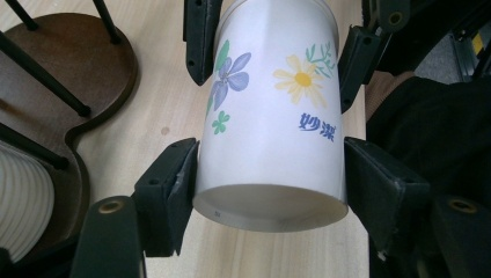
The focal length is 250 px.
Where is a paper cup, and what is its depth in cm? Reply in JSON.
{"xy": [270, 182], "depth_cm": 6.2}
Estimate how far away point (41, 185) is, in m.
0.138
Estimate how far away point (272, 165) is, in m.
0.064
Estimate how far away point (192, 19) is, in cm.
10.9
